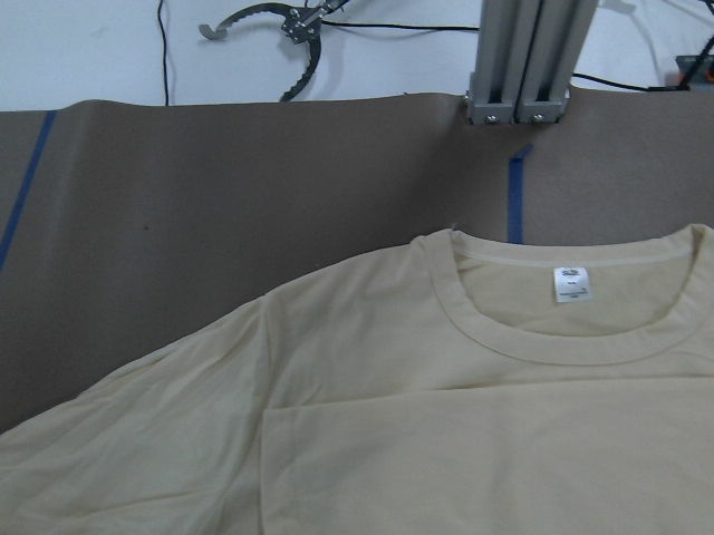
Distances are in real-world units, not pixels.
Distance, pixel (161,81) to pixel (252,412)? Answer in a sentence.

Between pixel (161,81) and pixel (252,412), the distance is 43.5 centimetres.

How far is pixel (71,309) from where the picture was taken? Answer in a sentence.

Pixel (71,309) sits 38.7 centimetres from the camera.

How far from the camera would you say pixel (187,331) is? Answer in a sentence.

Along the camera's viewing axis, pixel (187,331) is 36.8 centimetres out.

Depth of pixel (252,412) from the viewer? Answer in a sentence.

Looking through the camera, pixel (252,412) is about 33.9 centimetres away.

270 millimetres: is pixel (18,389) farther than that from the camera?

yes

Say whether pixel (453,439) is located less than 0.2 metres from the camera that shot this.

no

